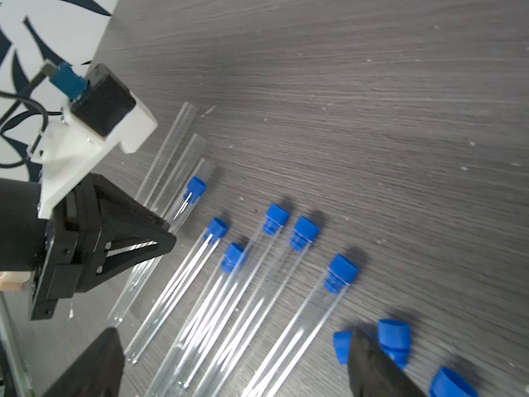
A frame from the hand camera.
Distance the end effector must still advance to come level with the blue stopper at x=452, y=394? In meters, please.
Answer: 0.018 meters
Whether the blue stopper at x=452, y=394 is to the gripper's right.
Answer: Yes
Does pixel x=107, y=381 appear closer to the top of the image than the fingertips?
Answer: No
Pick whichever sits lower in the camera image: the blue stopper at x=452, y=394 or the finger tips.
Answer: The blue stopper at x=452, y=394
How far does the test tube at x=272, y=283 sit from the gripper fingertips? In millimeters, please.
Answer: 134 millimeters
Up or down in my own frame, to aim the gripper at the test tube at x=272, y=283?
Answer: Down
